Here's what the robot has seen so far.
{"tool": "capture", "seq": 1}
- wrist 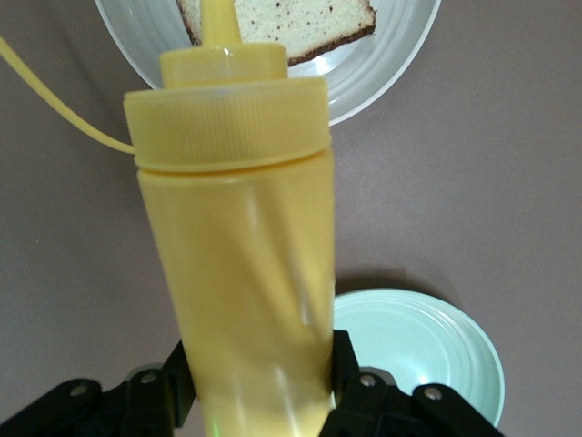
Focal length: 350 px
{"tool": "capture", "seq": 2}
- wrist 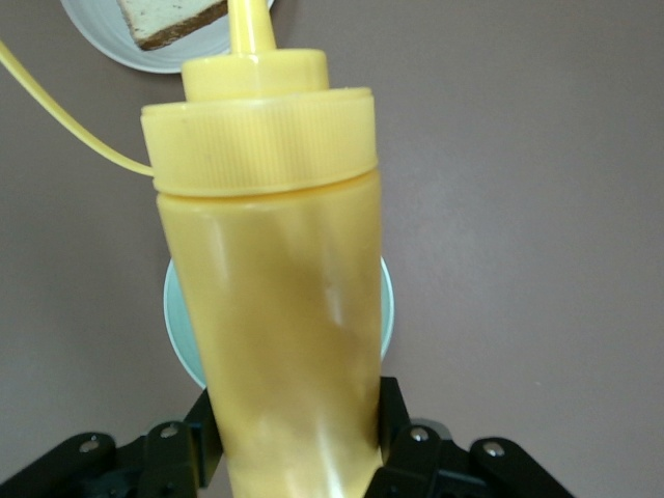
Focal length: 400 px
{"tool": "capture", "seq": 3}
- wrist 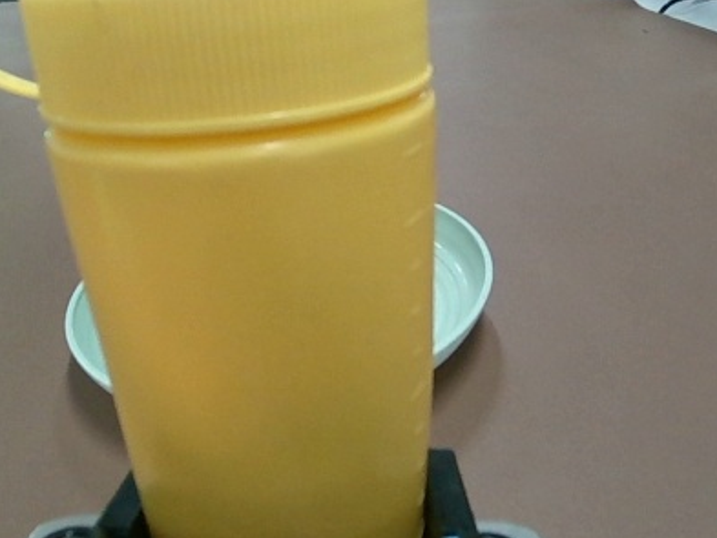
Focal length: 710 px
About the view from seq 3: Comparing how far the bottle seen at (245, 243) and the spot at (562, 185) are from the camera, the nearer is the bottle seen at (245, 243).
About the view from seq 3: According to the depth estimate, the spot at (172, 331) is nine centimetres from the camera.
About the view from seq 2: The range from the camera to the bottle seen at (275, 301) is eight centimetres.
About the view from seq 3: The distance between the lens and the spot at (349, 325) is nine centimetres.
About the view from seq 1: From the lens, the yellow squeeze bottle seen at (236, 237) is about eight centimetres away.
